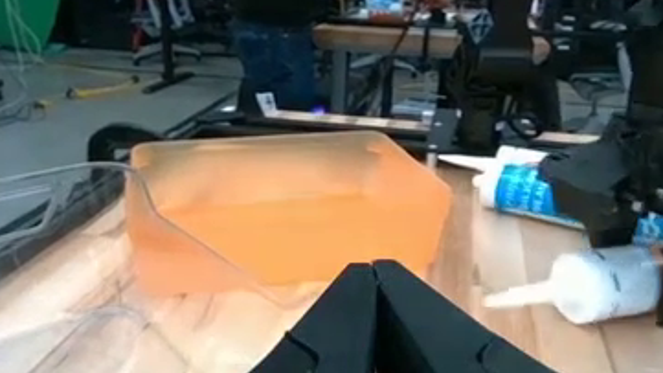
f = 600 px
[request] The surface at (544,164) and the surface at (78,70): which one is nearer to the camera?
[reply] The surface at (544,164)
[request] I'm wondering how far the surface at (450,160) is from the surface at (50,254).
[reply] 45.7 centimetres
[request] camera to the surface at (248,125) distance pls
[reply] 83.8 centimetres
